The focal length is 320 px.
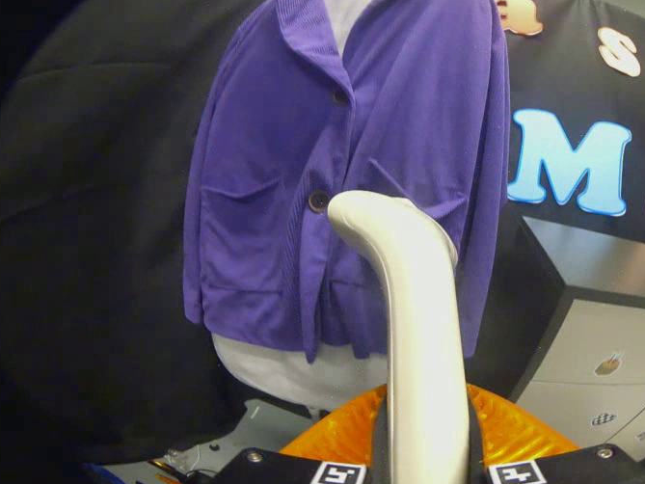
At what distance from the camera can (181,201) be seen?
88.4 centimetres

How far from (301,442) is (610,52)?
1.212m

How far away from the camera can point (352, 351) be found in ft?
1.161

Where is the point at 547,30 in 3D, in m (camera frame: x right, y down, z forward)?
(0.590, -0.776, 0.568)

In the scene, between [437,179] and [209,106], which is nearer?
[437,179]

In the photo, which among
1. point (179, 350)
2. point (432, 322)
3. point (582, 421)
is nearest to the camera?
point (432, 322)

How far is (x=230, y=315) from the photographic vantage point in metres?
0.419

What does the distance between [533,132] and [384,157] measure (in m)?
0.649

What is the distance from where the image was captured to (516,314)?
38.2 cm

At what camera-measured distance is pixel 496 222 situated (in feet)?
1.018

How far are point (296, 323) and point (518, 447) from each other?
320mm

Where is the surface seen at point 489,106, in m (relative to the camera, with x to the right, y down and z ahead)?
(0.167, -0.173, 0.278)

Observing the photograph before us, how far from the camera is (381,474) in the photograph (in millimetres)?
63

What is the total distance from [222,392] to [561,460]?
46.88 inches

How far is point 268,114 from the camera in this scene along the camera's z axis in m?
0.334

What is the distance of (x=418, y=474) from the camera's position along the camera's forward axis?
6.8 cm

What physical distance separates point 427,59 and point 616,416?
0.656 metres

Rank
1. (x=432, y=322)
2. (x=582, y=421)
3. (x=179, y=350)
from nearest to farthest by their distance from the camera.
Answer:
(x=432, y=322) → (x=582, y=421) → (x=179, y=350)

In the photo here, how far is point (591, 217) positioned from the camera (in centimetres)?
62.5

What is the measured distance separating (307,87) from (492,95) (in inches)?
7.86

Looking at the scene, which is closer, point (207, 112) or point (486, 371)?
point (207, 112)

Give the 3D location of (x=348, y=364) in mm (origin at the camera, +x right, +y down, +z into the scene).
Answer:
(24, 175, 369)

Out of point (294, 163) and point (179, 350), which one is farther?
point (179, 350)
